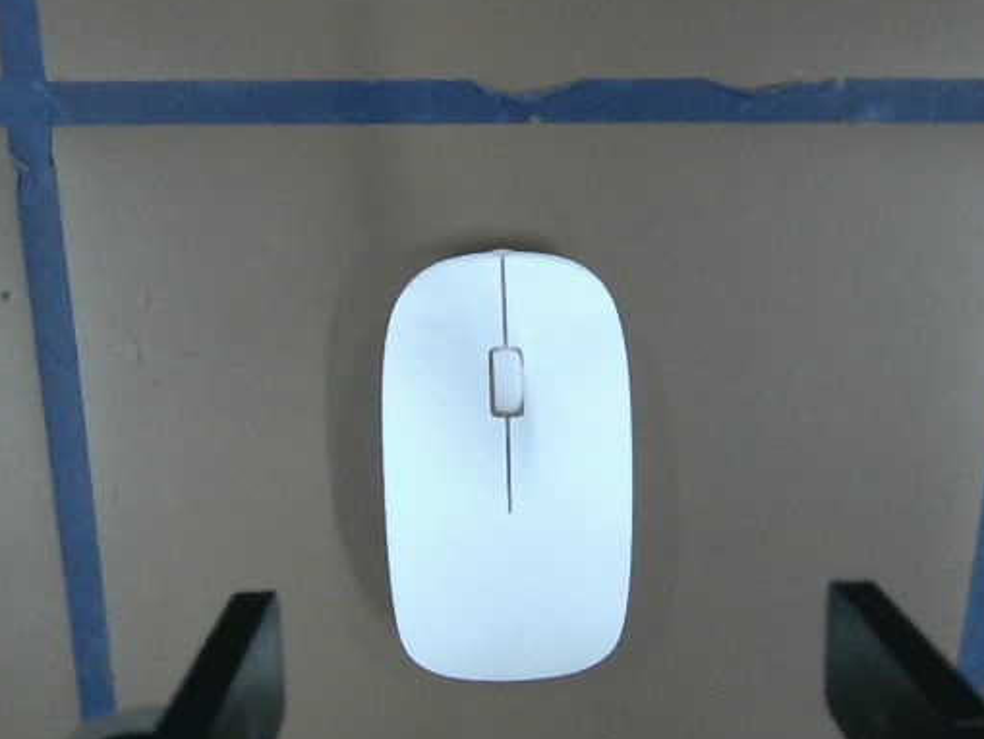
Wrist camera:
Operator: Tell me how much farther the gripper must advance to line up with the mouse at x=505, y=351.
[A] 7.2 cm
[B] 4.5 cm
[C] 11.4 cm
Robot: [B]
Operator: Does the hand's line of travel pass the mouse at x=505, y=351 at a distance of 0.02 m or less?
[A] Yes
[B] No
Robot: [B]
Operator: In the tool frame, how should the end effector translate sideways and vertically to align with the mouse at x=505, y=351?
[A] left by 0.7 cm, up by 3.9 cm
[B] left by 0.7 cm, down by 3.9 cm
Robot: [A]
